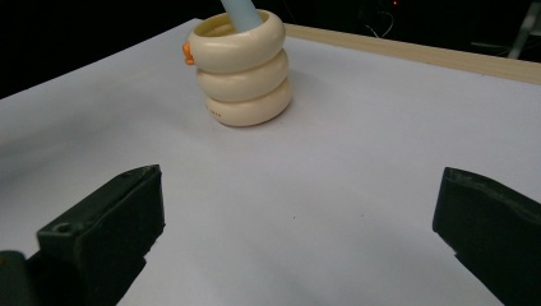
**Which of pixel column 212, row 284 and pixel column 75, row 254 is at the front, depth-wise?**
pixel column 75, row 254

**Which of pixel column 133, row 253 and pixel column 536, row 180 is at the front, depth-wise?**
pixel column 133, row 253

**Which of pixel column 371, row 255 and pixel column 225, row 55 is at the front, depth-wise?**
pixel column 371, row 255

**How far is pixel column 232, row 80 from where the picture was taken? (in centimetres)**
26.9 cm

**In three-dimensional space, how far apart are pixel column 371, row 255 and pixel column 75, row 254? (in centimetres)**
17.4 cm

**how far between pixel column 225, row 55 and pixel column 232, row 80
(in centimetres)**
2.6 cm

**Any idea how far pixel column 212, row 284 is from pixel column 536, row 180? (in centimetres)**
24.8 cm

